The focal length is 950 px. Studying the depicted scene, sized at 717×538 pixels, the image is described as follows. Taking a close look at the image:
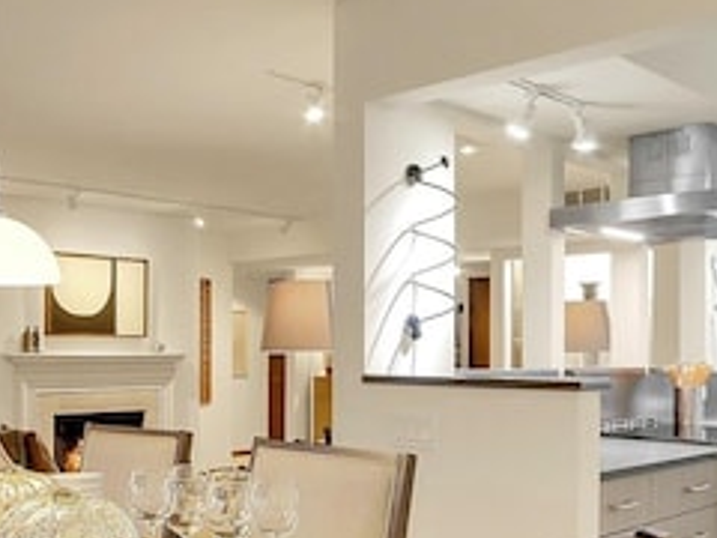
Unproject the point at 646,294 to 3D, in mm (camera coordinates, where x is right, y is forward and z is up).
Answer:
(1563, 5852, -161)

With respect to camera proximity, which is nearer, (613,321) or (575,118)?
(575,118)

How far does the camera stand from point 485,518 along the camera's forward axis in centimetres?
292

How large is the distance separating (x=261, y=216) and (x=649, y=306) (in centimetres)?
367

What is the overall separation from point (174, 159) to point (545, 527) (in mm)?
3789

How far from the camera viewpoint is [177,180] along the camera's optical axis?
664 cm

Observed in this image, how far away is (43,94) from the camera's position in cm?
427

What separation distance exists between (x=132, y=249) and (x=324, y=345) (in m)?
4.36

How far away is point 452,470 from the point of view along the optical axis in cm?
299

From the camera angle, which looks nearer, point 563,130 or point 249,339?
point 563,130

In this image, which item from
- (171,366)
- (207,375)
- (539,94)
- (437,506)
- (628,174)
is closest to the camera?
(437,506)

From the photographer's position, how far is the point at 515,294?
28.8 ft

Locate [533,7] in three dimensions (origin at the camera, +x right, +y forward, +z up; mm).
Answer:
(449, 2825, 708)

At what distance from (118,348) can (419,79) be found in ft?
17.1

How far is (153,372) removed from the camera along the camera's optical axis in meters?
7.90

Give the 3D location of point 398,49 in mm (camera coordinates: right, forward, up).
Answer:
(104, 3155, 687)

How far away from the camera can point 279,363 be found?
10.8 meters

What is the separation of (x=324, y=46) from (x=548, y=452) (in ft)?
5.93

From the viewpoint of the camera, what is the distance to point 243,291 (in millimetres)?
10060

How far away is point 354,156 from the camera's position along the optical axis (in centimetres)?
326

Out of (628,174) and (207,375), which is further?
(207,375)

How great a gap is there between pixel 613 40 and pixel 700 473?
5.16 ft

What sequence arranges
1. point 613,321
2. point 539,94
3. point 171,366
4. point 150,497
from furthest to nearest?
point 171,366 > point 613,321 > point 539,94 > point 150,497
